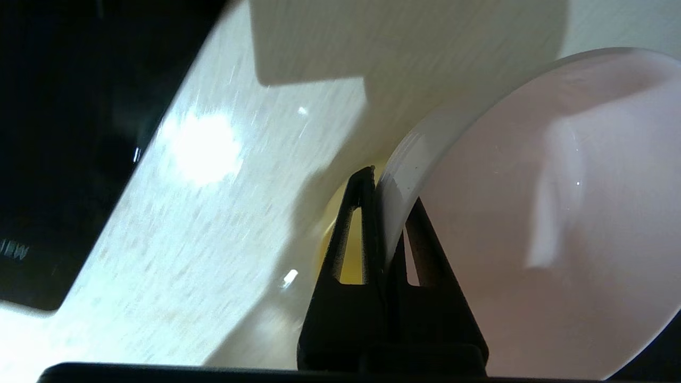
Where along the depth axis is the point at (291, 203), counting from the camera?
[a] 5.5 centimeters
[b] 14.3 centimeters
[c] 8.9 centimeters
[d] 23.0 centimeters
d

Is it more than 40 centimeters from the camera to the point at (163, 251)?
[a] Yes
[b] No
b

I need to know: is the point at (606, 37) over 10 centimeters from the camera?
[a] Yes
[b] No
a

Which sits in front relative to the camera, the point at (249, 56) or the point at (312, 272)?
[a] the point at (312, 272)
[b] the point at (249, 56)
b

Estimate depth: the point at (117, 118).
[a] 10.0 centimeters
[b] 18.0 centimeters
b

